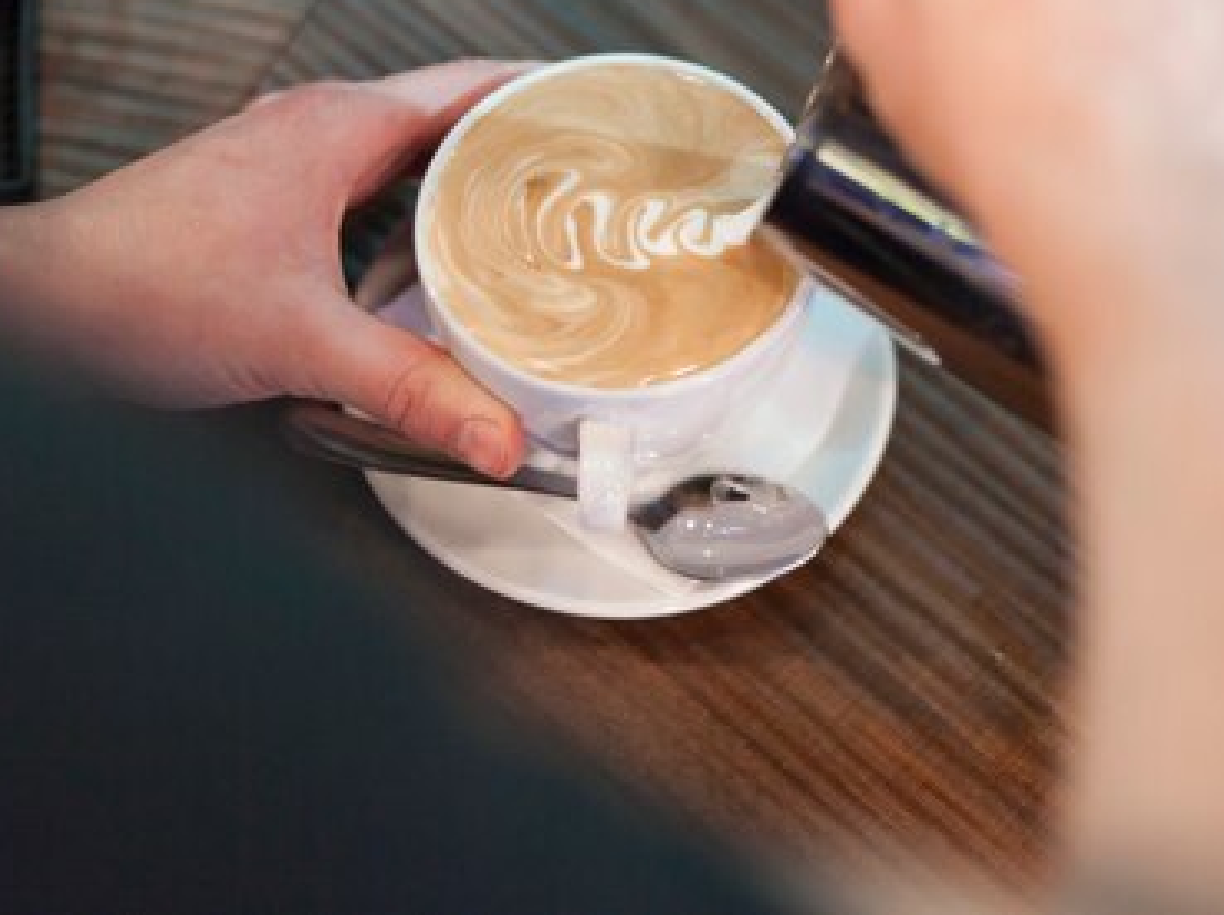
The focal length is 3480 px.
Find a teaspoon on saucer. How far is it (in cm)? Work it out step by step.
Location: (665, 522)
Edges: (286, 422), (824, 542)
Size in pixels = sqrt((824 - 286)^2 + (542 - 422)^2) = 551 px
Physical size ≈ 13.5 cm
Distance from the camera = focal length * physical size / size in pixels = 3480 * 13.5 / 551 = 85.3 cm
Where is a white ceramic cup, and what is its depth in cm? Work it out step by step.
Location: (608, 412)
Edges: (532, 71), (625, 512)
Size in pixels = sqrt((625 - 532)^2 + (512 - 71)^2) = 451 px
Physical size ≈ 10.8 cm
Distance from the camera = focal length * physical size / size in pixels = 3480 * 10.8 / 451 = 83.3 cm
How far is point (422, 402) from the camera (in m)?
0.842
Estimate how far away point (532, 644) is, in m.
0.859
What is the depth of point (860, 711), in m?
0.847
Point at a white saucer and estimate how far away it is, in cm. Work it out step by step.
Location: (612, 568)
Edges: (439, 561), (890, 396)
Size in pixels = sqrt((890 - 439)^2 + (561 - 396)^2) = 480 px
Physical size ≈ 12.0 cm
Distance from the camera = focal length * physical size / size in pixels = 3480 * 12.0 / 480 = 87.0 cm
